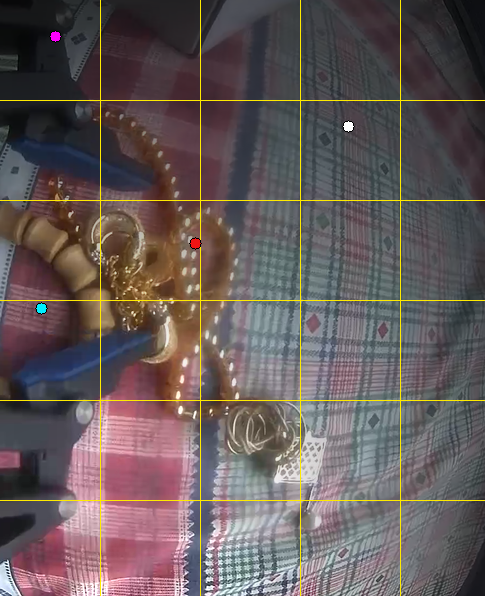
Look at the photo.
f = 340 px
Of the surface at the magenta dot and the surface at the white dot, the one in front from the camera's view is the surface at the magenta dot.
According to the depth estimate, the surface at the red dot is 14.2 cm from the camera.
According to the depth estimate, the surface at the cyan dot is 11.6 cm from the camera.
